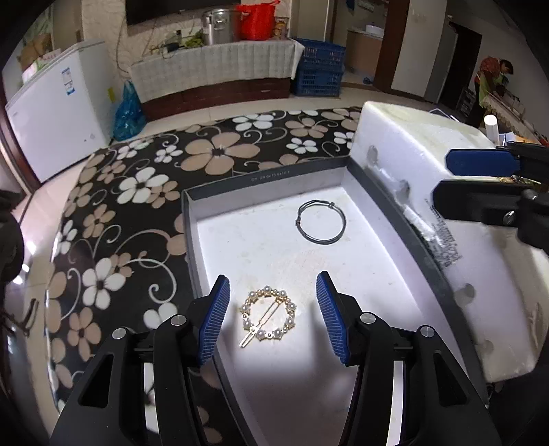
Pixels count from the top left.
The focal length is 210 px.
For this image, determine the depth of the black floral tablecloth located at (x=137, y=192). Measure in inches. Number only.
8.6
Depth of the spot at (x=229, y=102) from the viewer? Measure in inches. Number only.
53.0
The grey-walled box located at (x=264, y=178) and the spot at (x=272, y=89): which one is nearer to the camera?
grey-walled box located at (x=264, y=178)
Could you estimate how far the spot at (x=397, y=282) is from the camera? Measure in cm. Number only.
16.3
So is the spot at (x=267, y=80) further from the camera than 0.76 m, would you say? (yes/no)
Yes
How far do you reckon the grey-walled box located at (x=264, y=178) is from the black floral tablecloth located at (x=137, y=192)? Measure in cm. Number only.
16.2
